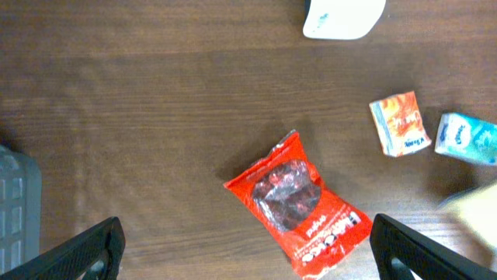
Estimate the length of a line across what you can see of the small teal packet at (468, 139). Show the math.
Physical span ≈ 5.8 cm
Endpoints: (463, 160), (475, 118)
Span in the image = √((475 − 463)² + (160 − 118)²) = 44 px
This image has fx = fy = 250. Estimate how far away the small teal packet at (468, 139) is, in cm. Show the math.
Distance from the camera = focal length × physical span / span in the image = 250 × 5.8 / 44 = 33.0 cm
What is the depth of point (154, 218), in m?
0.329
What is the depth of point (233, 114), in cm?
34.5
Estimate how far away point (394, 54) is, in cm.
36.2
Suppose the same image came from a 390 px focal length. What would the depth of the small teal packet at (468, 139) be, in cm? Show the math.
Distance from the camera = focal length × physical span / span in the image = 390 × 5.8 / 44 = 51.4 cm
